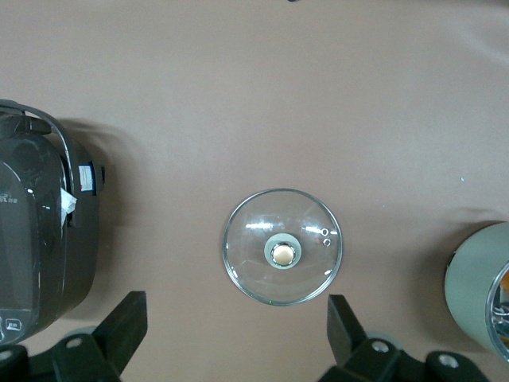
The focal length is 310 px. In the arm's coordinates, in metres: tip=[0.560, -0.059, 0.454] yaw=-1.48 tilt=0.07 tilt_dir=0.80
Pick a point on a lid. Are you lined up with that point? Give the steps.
Lid: pixel (281, 247)
Where the gripper would land: (262, 216)
Offset right in the picture ≈ 0.038 m
Offset up in the picture ≈ -0.050 m
Picture right, in the arm's axes = (cos(yaw), sin(yaw)) = (cos(-1.48), sin(-1.48)) = (0.091, -0.996)
Picture up, in the arm's axes = (-sin(yaw), cos(yaw)) = (0.996, 0.091)
Move = offset right × picture right + offset up × picture up = 0.038 × (0.091, -0.996) + (-0.050) × (0.996, 0.091) = (-0.046, -0.042) m
Target = tip + move = (0.560, -0.059) + (-0.046, -0.042) = (0.514, -0.101) m
Distance to move = √((-0.046)² + (-0.042)²) = 0.062 m
Lined up (within 0.02 m)? 0.062 ≥ 0.02, so no
